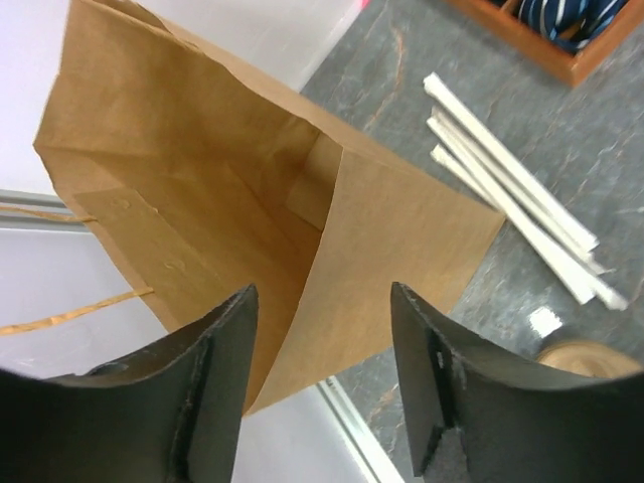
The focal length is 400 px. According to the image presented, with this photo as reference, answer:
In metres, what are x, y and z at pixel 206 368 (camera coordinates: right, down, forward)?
(-0.027, 0.028, 0.088)

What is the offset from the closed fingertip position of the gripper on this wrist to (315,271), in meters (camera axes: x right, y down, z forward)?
(-0.003, -0.007, 0.007)

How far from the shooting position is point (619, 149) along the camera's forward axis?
0.348 m

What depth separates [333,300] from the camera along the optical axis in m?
0.181

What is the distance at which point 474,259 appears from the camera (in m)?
0.372

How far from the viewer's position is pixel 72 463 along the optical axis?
48 millimetres

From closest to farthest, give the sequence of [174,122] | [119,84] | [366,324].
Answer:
[366,324]
[119,84]
[174,122]

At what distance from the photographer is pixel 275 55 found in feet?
1.618

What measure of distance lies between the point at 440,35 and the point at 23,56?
0.413 metres

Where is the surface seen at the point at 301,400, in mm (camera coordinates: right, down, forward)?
(-35, 212, 528)

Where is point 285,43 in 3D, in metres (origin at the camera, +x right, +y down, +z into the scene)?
(-0.053, -0.248, 0.488)

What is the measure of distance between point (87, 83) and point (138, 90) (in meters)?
0.040

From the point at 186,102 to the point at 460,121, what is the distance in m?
0.278

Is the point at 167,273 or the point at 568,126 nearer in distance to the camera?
the point at 167,273

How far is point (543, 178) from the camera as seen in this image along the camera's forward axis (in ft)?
1.245

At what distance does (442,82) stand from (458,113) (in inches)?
1.73

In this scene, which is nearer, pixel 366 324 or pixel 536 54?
pixel 366 324

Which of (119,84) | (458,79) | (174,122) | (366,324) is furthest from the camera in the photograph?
(458,79)

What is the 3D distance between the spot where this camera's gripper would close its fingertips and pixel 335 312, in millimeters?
43

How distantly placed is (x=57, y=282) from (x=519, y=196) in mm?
491

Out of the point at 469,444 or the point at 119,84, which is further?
the point at 119,84

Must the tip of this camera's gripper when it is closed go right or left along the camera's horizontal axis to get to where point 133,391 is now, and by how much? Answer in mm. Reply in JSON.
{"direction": "left", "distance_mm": 26}

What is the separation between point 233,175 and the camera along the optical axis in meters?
0.434

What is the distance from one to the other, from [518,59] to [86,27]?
15.05 inches

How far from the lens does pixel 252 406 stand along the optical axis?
6.54 inches

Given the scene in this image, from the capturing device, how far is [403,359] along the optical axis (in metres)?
0.126

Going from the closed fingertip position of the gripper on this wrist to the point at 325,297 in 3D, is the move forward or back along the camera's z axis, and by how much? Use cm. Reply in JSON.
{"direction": "forward", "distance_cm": 2.5}
